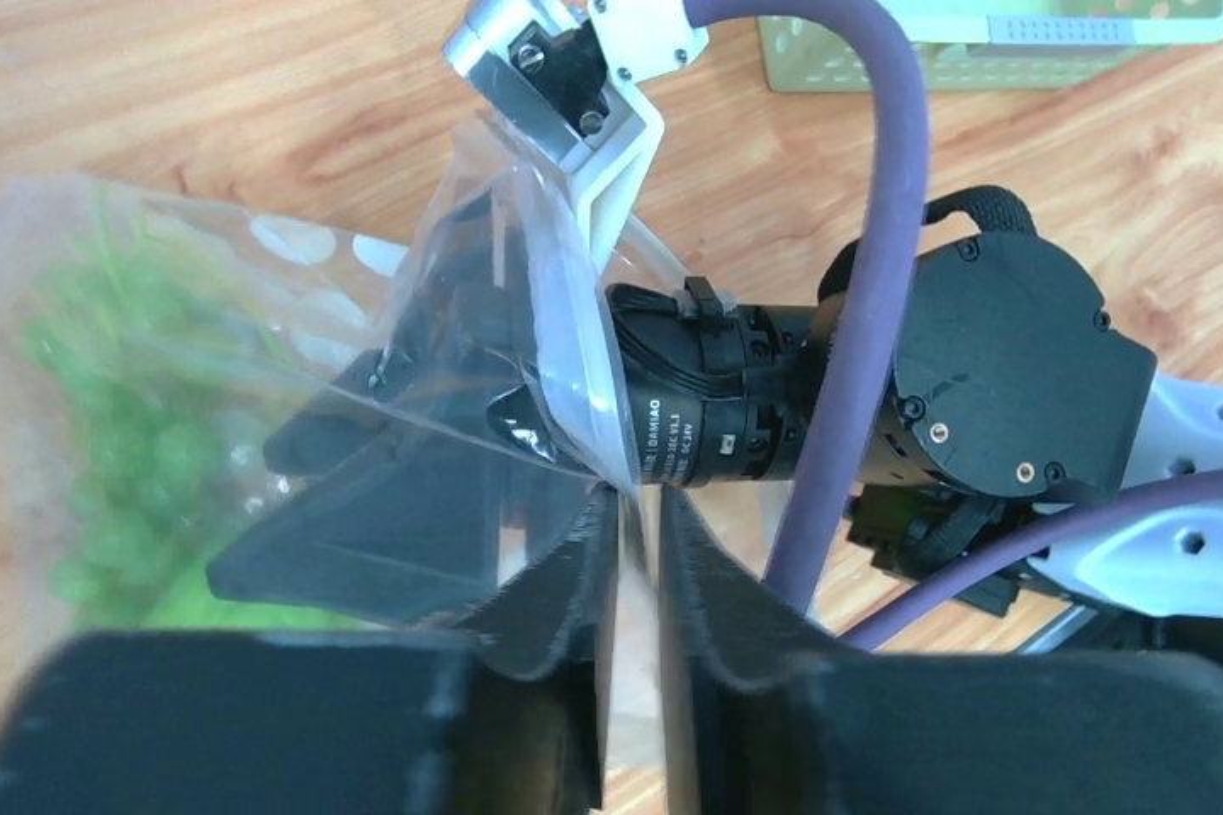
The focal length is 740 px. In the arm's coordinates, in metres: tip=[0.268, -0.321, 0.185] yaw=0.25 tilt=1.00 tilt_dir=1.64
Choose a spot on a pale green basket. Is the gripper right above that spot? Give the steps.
Pale green basket: at (994, 43)
Where the gripper would land: (525, 483)
Error right in the image ≈ 0.168 m
Error up in the image ≈ 0.179 m
Image right, in the arm's axes = (cos(yaw), sin(yaw)) = (cos(0.25), sin(0.25)) = (0.969, 0.247)
Image up, in the arm's axes = (-sin(yaw), cos(yaw)) = (-0.247, 0.969)
Move = error right × image right + error up × image up = 0.168 × (0.969, 0.247) + 0.179 × (-0.247, 0.969) = (0.119, 0.215) m
New position = tip + move = (0.268, -0.321) + (0.119, 0.215) = (0.387, -0.106) m
Distance to move = √(0.119² + 0.215²) = 0.246 m
Lined up (within 0.02 m)? 0.246 ≥ 0.02, so no
